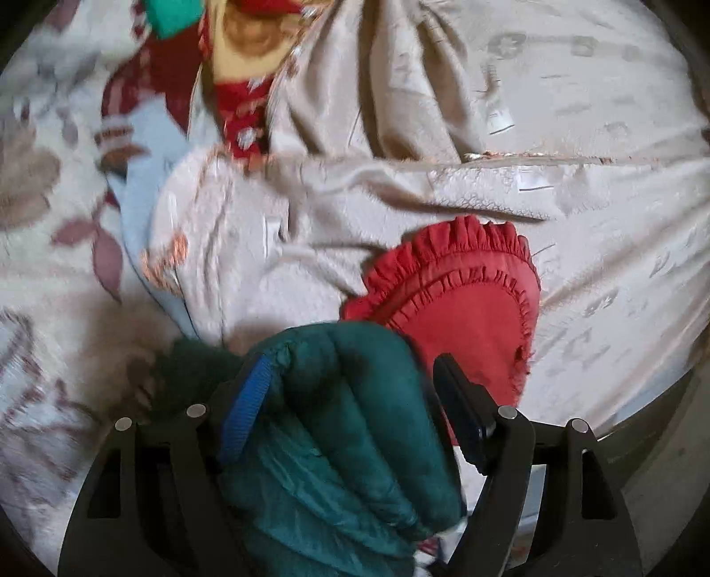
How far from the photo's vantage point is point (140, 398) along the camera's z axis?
13.6 cm

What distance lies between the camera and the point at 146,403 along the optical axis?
0.457 feet

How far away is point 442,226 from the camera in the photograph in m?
0.34

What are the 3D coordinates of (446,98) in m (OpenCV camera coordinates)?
(0.153, -0.310, 0.342)

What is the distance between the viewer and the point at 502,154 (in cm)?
36.4

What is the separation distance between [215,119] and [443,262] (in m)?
0.36

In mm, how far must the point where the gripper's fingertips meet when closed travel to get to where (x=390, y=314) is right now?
210

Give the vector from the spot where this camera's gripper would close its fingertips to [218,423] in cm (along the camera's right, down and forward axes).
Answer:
(-3.9, 0.4, -6.3)

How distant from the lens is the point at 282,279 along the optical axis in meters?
0.31

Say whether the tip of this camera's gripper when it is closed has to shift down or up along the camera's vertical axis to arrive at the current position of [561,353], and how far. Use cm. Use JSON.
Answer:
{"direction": "down", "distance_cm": 14.3}

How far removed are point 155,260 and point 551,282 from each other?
65.6cm

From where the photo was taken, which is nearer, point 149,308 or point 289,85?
point 149,308

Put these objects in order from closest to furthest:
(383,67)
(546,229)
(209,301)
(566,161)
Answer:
(209,301) → (383,67) → (566,161) → (546,229)

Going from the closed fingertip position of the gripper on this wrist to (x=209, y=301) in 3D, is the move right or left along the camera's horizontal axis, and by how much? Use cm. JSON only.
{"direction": "left", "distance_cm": 11.6}

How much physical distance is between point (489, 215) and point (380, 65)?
0.28 m

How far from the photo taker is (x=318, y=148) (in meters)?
0.32

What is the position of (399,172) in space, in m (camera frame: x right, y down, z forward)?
(0.058, -0.145, 0.312)

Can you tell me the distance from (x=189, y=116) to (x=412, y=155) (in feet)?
1.00

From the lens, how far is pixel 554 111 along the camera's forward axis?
414 millimetres

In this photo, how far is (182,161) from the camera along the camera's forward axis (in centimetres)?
17.5

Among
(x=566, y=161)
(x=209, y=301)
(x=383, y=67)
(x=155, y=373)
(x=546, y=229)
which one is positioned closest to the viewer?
(x=155, y=373)

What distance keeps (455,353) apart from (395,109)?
1.110 ft

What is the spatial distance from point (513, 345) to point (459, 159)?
285mm

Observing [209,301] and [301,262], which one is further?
[301,262]

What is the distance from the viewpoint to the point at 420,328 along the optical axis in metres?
0.33

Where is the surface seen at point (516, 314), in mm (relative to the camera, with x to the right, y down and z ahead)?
(230, 32, 332)
